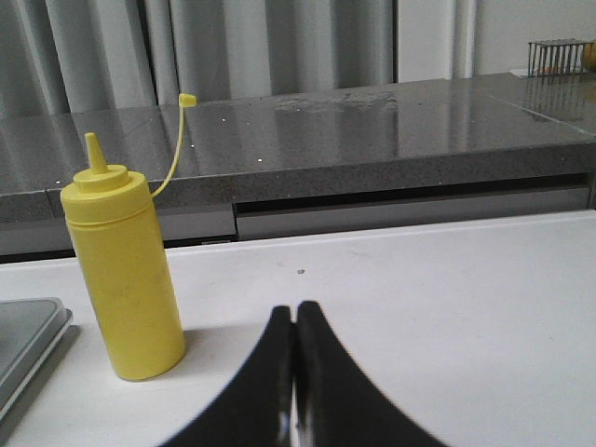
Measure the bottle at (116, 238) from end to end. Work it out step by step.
Actual span: about 20.3 cm
Endpoints: (88, 133), (153, 376)
Span in pixels = sqrt((153 - 88)^2 + (376 - 133)^2) = 252 px
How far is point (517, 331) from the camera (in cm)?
39.8
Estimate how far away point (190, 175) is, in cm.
57.8
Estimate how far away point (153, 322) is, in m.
0.37
